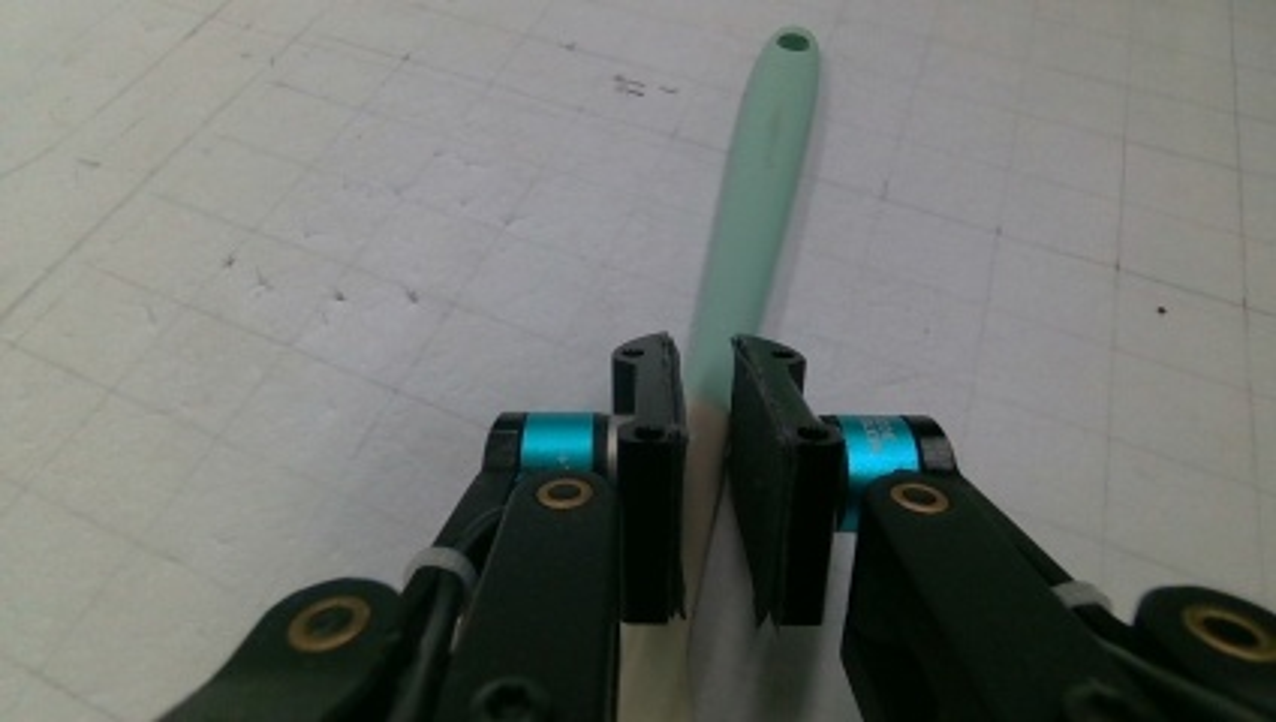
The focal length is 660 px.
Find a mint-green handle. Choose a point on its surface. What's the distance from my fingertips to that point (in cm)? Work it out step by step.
Where the fingertips would meet: pixel (693, 403), depth ≈ 11.4 cm
Mint-green handle: pixel (777, 106), depth ≈ 15.1 cm
Forward = object depth − fingertip depth = 15.1 − 11.4 = 3.7 cm
Right of the fingertips ≈ 2.3 cm
Down from the fingertips ≈ -6.6 cm
Distance = √(forward² + right² + down²) = √(3.7² + 2.3² + (-6.6)²) = 7.9 cm
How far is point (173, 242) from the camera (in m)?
0.134
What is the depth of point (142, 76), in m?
0.158
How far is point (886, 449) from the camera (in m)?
0.076
